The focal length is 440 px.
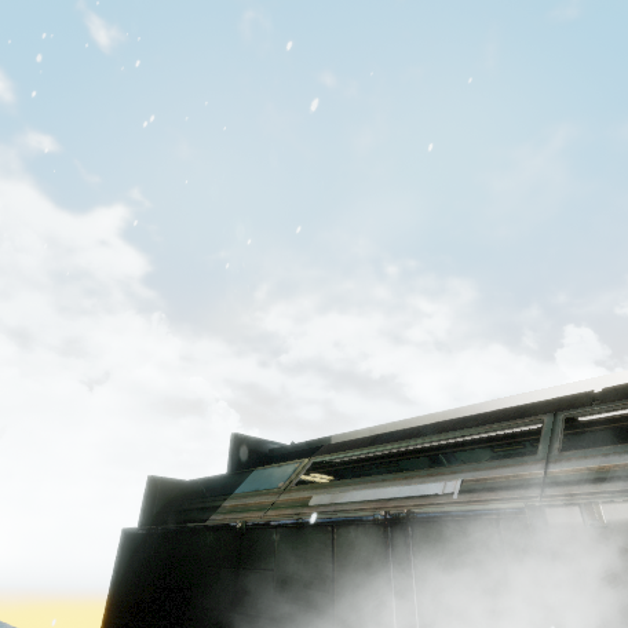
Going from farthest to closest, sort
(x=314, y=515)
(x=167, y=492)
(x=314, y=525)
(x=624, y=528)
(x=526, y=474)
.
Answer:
(x=167, y=492)
(x=314, y=515)
(x=314, y=525)
(x=526, y=474)
(x=624, y=528)

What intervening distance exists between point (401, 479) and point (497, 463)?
43.2 inches

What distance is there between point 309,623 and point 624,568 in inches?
113

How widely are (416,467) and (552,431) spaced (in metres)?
6.01

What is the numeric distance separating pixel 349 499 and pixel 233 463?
5407 mm

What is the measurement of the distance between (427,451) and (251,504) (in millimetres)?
2622

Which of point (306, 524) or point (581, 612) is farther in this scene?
point (306, 524)

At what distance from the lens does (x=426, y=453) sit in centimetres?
644

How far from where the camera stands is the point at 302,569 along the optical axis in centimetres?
485

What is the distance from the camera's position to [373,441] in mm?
8064

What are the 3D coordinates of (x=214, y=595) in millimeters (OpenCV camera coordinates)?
(-1250, 3458, 5717)

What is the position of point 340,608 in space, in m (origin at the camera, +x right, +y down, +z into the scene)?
(0.24, 2.73, 4.37)

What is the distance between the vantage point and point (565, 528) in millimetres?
3487

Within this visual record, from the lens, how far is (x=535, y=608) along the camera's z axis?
3266 mm

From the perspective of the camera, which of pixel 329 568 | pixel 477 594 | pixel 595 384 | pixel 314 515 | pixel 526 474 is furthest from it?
pixel 595 384

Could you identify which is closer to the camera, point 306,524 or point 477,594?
point 477,594

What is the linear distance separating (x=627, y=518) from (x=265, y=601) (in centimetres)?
370

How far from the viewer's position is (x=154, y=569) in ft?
22.6

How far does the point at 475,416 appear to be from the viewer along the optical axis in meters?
7.02

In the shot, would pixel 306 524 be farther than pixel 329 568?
Yes

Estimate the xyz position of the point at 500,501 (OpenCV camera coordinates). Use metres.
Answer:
(1.57, 1.58, 3.93)

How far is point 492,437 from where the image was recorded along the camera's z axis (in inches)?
218

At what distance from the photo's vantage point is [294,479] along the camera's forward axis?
655 centimetres
